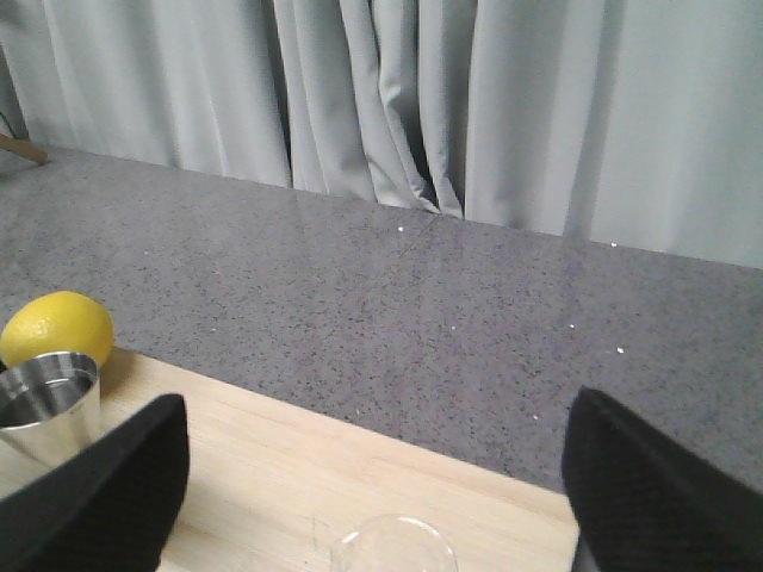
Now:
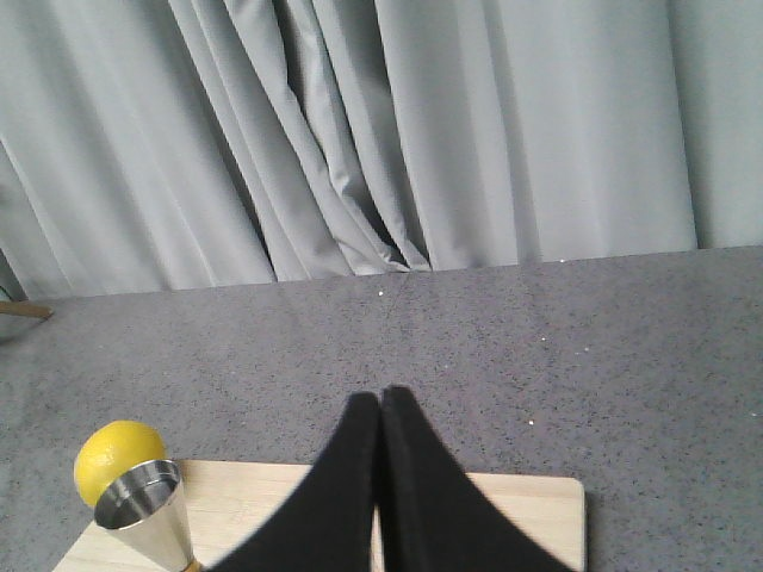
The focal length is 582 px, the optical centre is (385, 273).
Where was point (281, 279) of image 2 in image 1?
[297, 186]
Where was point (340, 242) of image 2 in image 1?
[371, 161]
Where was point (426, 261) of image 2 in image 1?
[460, 207]
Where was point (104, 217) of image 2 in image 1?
[123, 69]
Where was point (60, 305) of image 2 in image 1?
[59, 154]
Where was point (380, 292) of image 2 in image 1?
[400, 228]
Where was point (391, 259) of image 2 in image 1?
[422, 194]
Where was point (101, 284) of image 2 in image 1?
[108, 143]
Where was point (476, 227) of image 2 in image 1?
[526, 182]
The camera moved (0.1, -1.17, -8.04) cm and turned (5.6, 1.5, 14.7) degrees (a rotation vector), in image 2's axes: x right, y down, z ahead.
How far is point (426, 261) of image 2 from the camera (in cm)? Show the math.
In image 1: (460, 207)
Lens distortion: small
Without the rotation = (460, 207) rotated by (-5.6, -1.5, -14.7) degrees = (432, 249)
Shift in y = 249 - 261 = -12 px
Pixels from centre = 249 - 273 = -24 px
Depth = (focal length · move down - pixels from centre · move ahead) / shift = (582 · (-1.17) - (-24) · (-8.04)) / (-12) = (-680.94 - 192.96) / (-12) = -873.9 / (-12) = 72.8 cm
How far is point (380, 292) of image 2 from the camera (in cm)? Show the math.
In image 1: (400, 228)
Lens distortion: small
Without the rotation = (400, 228) rotated by (-5.6, -1.5, -14.7) degrees = (380, 284)
Shift in y = 284 - 292 = -8 px, too small to triangulate
Depth ≈ 72.0 cm
